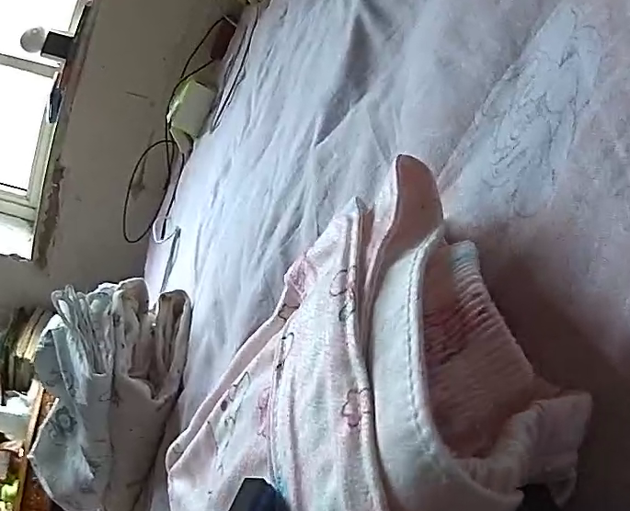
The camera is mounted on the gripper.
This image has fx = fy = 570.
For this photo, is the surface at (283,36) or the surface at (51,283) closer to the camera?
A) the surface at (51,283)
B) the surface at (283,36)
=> B) the surface at (283,36)
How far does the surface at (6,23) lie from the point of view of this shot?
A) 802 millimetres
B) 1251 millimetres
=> B) 1251 millimetres
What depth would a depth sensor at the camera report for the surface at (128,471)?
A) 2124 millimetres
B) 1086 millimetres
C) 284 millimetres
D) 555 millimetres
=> D) 555 millimetres
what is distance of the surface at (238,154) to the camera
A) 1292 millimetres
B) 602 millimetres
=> B) 602 millimetres
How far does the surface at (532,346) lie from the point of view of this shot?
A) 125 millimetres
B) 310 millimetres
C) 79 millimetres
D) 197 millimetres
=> A) 125 millimetres
